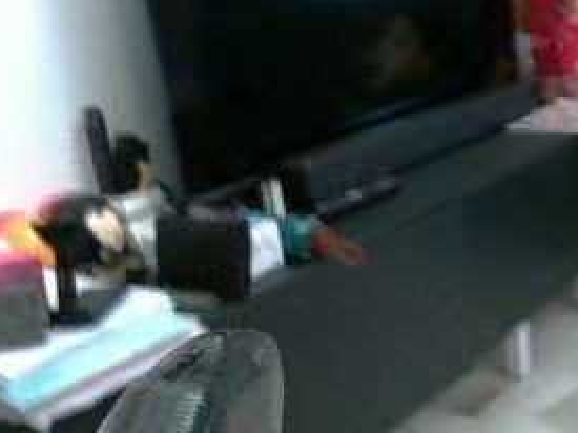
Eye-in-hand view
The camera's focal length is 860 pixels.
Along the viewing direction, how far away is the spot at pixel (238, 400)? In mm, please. around 76 mm
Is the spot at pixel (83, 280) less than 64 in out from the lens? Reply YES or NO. YES
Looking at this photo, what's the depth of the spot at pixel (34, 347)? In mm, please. around 925 mm
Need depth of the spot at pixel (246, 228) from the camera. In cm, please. around 108.7 cm
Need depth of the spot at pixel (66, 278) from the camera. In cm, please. around 96.9 cm
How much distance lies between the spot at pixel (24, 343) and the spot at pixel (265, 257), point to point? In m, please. around 0.341 m
